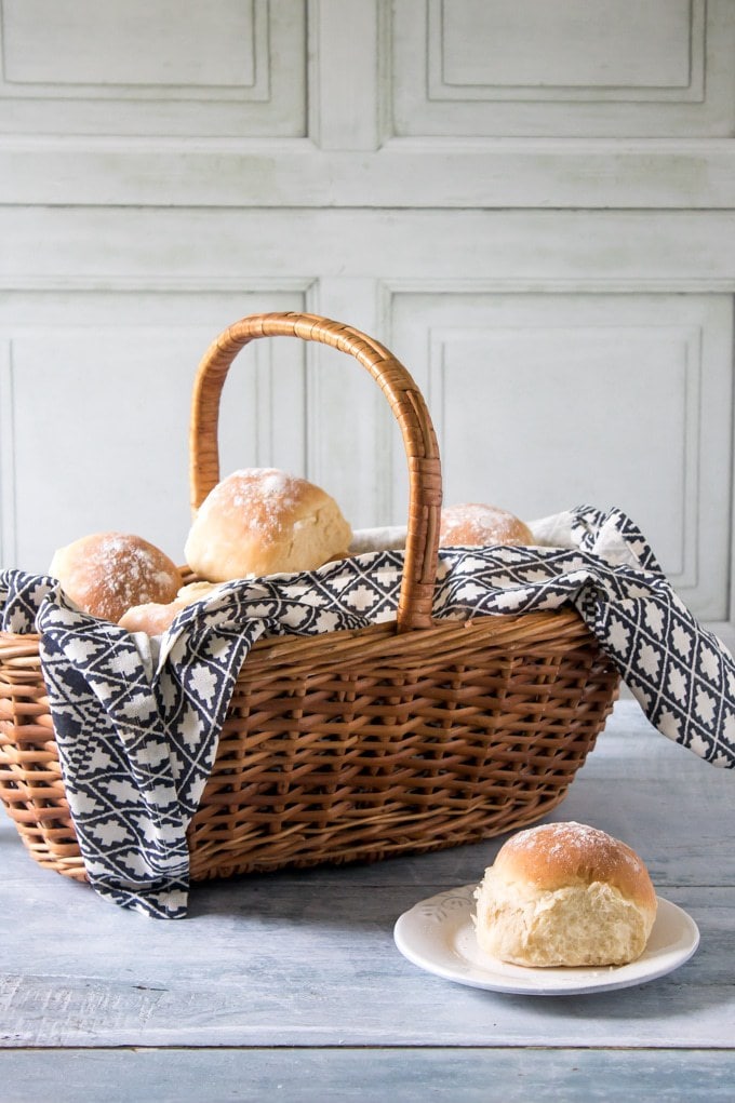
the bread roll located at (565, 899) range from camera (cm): 92.7
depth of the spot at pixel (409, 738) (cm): 107.8
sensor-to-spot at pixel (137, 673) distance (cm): 99.9
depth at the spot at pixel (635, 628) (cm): 109.7
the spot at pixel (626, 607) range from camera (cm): 109.9
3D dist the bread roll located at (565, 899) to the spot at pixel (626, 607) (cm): 23.4
